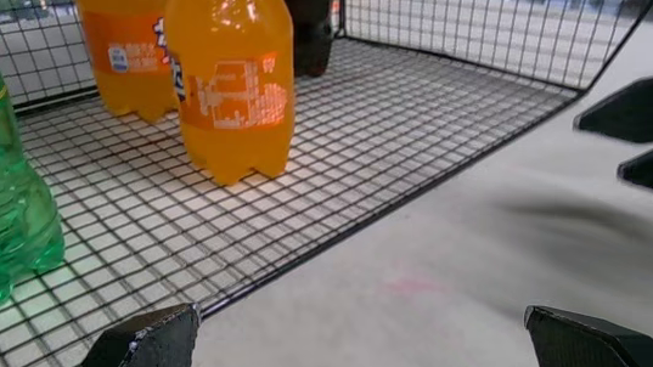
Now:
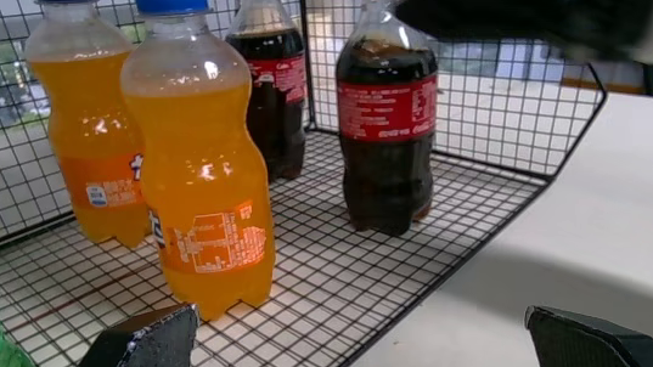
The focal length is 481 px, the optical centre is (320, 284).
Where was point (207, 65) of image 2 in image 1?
out of view
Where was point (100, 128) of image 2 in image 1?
out of view
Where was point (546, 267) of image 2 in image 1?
[568, 167]
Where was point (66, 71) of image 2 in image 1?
out of view
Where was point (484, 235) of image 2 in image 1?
[507, 135]
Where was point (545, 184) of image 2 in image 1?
[577, 95]
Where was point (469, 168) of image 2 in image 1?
[499, 78]
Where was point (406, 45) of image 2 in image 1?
out of view
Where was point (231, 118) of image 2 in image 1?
out of view
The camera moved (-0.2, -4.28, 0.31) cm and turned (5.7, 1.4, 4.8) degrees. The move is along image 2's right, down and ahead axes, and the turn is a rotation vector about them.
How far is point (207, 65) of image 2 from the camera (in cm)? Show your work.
In image 1: out of view, so can't triangulate
Depth by eye ≈ 20.3 cm
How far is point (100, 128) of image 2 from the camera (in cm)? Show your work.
In image 1: out of view, so can't triangulate
Depth by eye ≈ 27.3 cm
